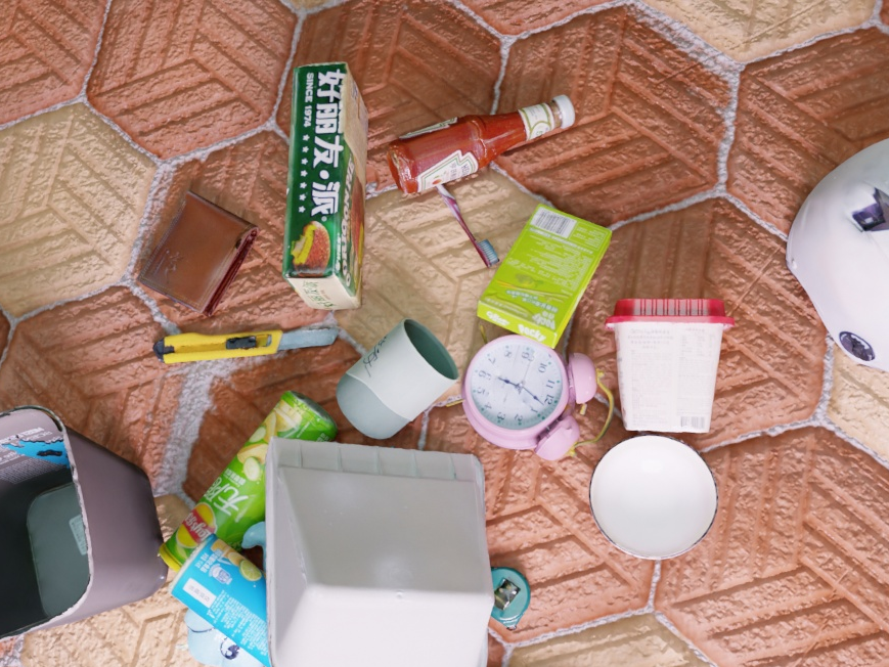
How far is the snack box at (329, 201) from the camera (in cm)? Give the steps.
Edges: (334, 62), (320, 309)
Real span ≈ 26.6 cm
Apparent span = √((334 − 320)² + (309 − 62)²) = 247 px
Focal length ≈ 940 px
Distance from the camera = focal length × real span / apparent span = 940 × 26.6 / 247 = 101.2 cm
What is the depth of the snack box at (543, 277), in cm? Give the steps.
Edges: (573, 216), (513, 332)
Real span ≈ 13.3 cm
Apparent span = √((573 − 513)² + (332 − 216)²) = 131 px
Distance from the camera = focal length × real span / apparent span = 940 × 13.3 / 131 = 95.4 cm
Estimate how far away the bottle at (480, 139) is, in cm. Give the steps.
Edges: (390, 172), (572, 104)
Real span ≈ 21.0 cm
Apparent span = √((572 − 390)² + (172 − 104)²) = 194 px
Distance from the camera = focal length × real span / apparent span = 940 × 21.0 / 194 = 101.8 cm
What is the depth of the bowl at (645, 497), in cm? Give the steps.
Edges: (589, 497), (717, 497)
Real span ≈ 12.3 cm
Apparent span = 717 − 589 = 128 px
Distance from the camera = focal length × real span / apparent span = 940 × 12.3 / 128 = 90.3 cm
